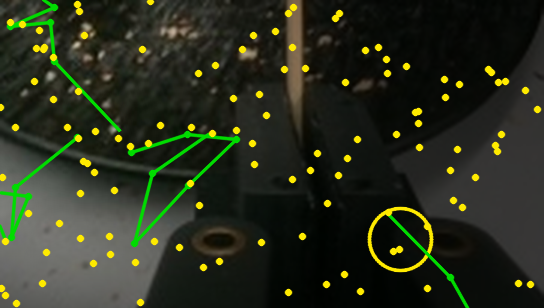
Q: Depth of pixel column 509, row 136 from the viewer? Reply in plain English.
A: Pixel column 509, row 136 sits about 189 millimetres away.
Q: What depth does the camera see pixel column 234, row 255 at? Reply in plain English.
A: About 69 millimetres.
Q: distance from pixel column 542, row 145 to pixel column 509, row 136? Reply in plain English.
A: Roughly 9 millimetres in a straight line.
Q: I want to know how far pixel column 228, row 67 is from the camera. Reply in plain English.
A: That's 174 millimetres.
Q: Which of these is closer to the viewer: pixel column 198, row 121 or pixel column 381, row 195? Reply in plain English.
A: Pixel column 381, row 195 is nearer.
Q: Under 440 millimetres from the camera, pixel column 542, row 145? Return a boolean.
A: true
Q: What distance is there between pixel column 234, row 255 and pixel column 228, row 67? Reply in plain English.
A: The distance is about 111 millimetres.
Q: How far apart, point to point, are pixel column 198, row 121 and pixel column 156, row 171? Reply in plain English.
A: Around 21 millimetres.
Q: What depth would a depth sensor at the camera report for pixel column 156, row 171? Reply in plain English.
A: I'd estimate 141 millimetres.
